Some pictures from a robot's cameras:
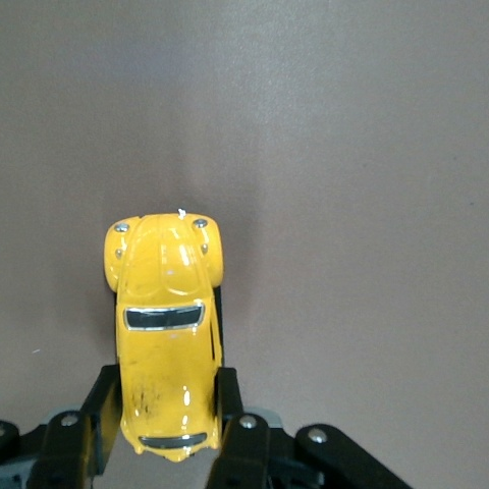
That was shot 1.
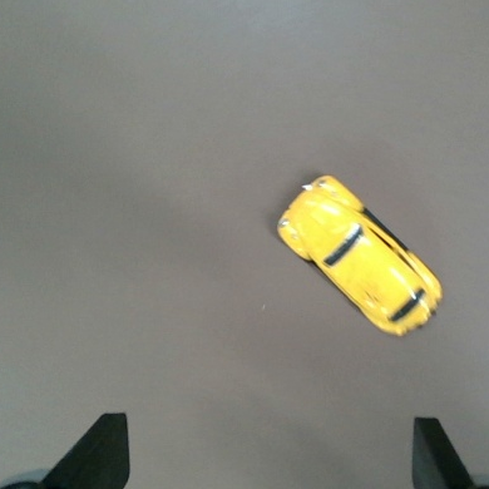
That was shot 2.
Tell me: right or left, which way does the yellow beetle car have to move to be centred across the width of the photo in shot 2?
left
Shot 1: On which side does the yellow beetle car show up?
left
